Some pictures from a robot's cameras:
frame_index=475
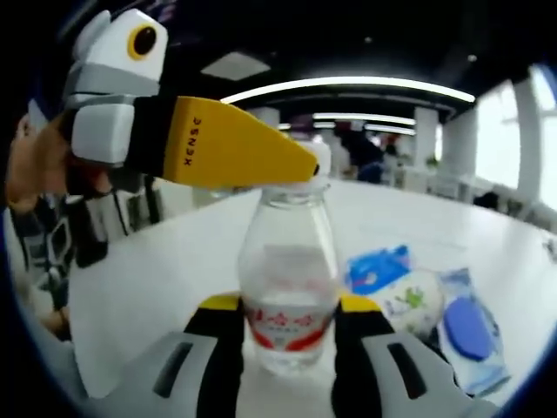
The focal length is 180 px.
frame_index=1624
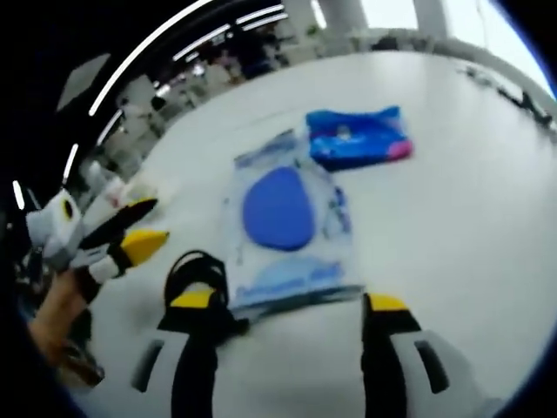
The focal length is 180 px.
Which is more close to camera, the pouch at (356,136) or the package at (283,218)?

The package is closest.

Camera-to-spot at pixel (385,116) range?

I'd say 7in.

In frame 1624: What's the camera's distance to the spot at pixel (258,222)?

Roughly 7in.

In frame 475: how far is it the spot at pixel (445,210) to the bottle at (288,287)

My estimate is 31in.

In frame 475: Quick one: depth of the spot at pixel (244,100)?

That's 168in.

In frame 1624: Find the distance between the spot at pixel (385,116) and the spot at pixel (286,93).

They're about 13in apart.

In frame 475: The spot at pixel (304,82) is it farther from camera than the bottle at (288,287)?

Yes

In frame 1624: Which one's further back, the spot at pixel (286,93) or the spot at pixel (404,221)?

The spot at pixel (286,93).

